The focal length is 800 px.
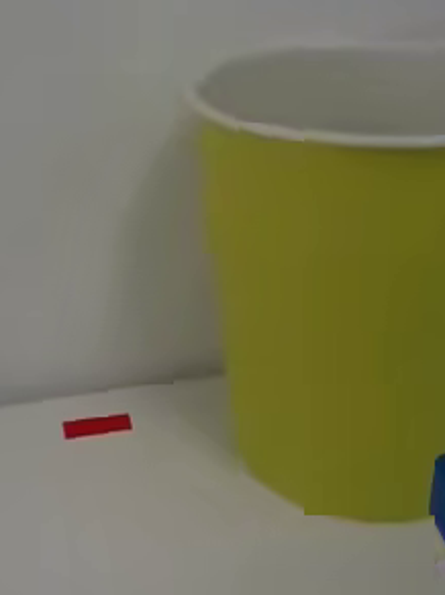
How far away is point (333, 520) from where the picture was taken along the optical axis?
0.47 m

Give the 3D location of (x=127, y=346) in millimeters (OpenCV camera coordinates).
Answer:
(-69, 35, 581)

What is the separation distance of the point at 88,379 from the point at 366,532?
228mm

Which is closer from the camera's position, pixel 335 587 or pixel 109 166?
pixel 335 587

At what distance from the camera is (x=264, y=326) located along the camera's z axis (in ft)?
1.40

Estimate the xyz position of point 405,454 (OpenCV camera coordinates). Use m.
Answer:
(0.096, 0.083, 0.441)

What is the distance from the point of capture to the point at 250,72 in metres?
0.49

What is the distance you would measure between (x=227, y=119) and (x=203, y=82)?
0.08m

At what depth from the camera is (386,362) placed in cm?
40.8

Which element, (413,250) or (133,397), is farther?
(133,397)

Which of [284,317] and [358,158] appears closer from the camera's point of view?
[358,158]

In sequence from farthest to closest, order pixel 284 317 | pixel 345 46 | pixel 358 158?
1. pixel 345 46
2. pixel 284 317
3. pixel 358 158

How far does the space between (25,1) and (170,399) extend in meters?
0.29

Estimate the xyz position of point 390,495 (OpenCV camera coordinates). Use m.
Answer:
(0.091, 0.108, 0.457)

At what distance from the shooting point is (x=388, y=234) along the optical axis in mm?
367

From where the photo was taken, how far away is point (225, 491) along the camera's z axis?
0.49 meters

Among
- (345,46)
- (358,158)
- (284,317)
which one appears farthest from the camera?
(345,46)

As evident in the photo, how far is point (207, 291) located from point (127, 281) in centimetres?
5.8

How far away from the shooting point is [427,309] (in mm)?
390

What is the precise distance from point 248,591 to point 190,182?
0.836 feet

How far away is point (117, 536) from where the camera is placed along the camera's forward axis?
458 millimetres

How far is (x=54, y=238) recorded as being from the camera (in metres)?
0.53

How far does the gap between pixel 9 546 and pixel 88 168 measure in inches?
9.26
